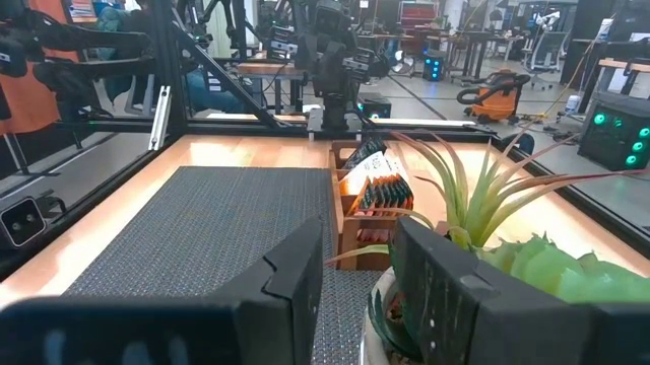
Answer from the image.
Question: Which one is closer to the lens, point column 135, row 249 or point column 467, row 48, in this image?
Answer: Point column 135, row 249.

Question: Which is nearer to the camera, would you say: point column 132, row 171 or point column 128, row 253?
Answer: Closer: point column 128, row 253

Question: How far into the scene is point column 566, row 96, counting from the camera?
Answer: Around 3.906 m.

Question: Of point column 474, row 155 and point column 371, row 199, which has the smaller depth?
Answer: Pretty sure it's point column 371, row 199.

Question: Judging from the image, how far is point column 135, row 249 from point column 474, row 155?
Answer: Best guess: 0.632 m.

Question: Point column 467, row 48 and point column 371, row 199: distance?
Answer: I get 4.892 m.

